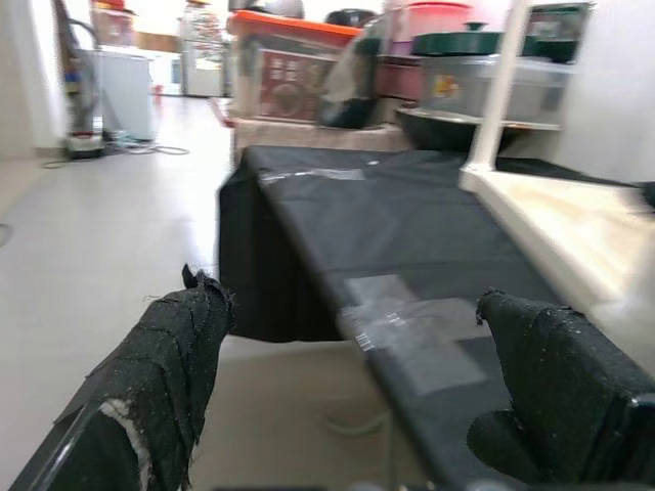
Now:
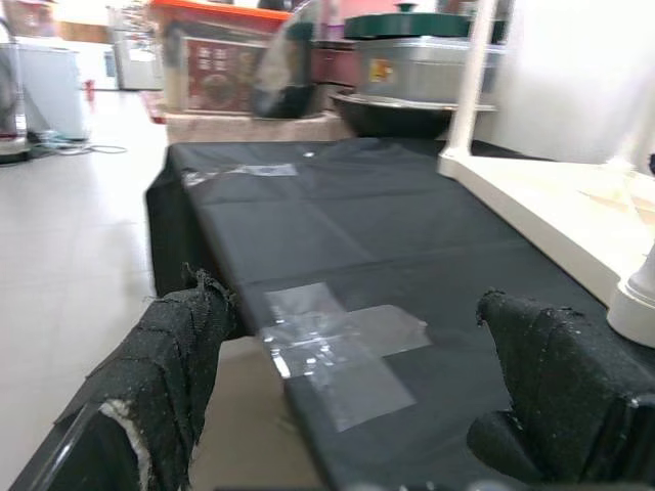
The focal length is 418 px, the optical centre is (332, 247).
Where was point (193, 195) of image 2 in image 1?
[270, 192]
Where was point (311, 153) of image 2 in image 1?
[376, 162]
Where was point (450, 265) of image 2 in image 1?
[515, 270]
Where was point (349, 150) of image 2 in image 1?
[412, 161]
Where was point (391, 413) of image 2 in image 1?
[467, 386]
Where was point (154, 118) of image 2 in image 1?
[226, 122]
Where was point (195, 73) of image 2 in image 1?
[268, 82]
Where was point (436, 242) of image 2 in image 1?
[500, 249]
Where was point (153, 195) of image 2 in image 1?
[225, 193]
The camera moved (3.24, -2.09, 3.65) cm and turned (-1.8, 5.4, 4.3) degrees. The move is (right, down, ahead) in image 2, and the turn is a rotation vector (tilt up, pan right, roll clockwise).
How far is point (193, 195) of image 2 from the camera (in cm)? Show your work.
In image 1: (270, 192)
Lens distortion: small
With the camera's turn undone = (270, 192) rotated by (1.8, -5.4, -4.3) degrees = (224, 184)
Shift in x = 224 - 193 = 31 px
Pixels from centre = 224 - 332 = -108 px
Depth = (focal length · move right - pixels from centre · move ahead) / shift = (418 · 3.24 - (-108) · 3.65) / 31 = (1354.32 - (-394.2)) / 31 = 1748.52 / 31 = 56.4 cm
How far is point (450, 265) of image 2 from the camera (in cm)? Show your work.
In image 1: (515, 270)
Lens distortion: small
With the camera's turn undone = (515, 270) rotated by (1.8, -5.4, -4.3) degrees = (470, 244)
Shift in y = 244 - 265 = -21 px
Pixels from centre = 244 - 247 = -3 px
Depth = (focal length · move down - pixels from centre · move ahead) / shift = (418 · (-2.09) - (-3) · 3.65) / (-21) = (-873.62 - (-10.95)) / (-21) = -862.67 / (-21) = 41.1 cm
